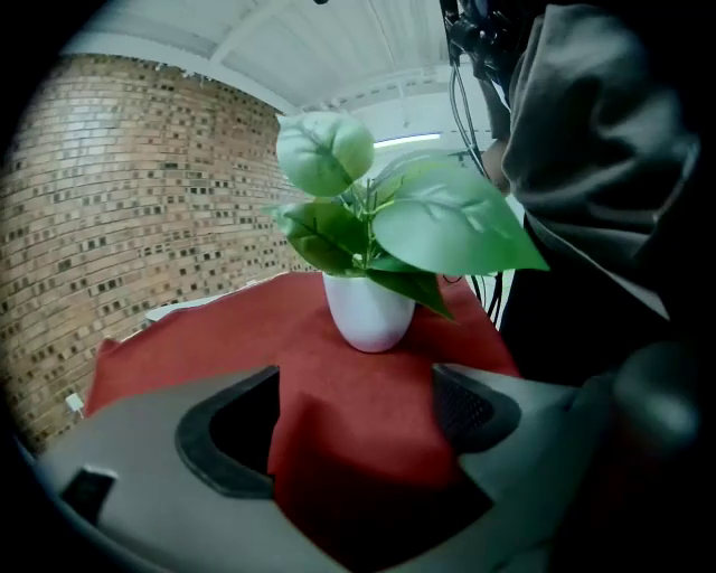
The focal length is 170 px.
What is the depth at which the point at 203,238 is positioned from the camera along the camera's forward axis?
3.483ft
